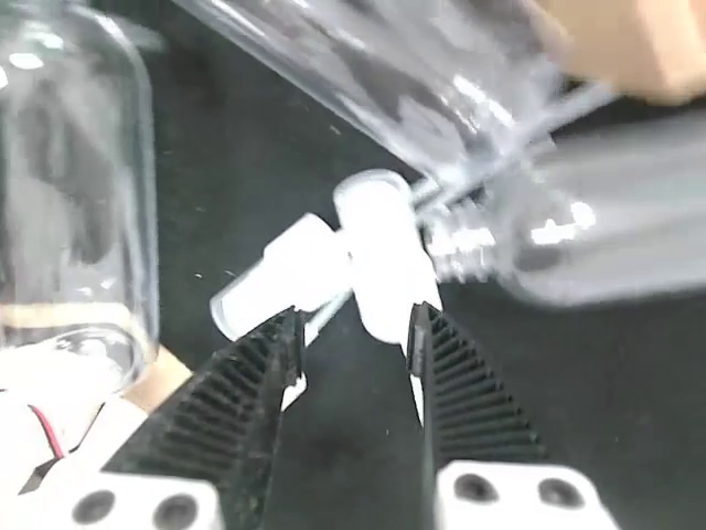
> I want to know how far the cardboard box near x=629, y=43 is from the camera.
approx. 0.097 metres
> Range to the point at x=296, y=99?
approx. 0.138 metres
> So how far away from us is the black cloth near x=617, y=420 in this picture?
approx. 0.187 metres
> From the camera's viewpoint, is the point at x=469, y=399 closer in than the point at x=399, y=472?
yep
> For this image, determine the depth of the point at x=166, y=375.
approx. 0.175 metres
> From this vantage point, how far off is the point at x=641, y=102?
approx. 0.140 metres
> Work out how far the point at x=446, y=191 is from the camera's viewpoint.
approx. 0.149 metres
> So how far is the black cloth near x=617, y=420 from the cardboard box near x=629, y=43?
approx. 0.143 metres
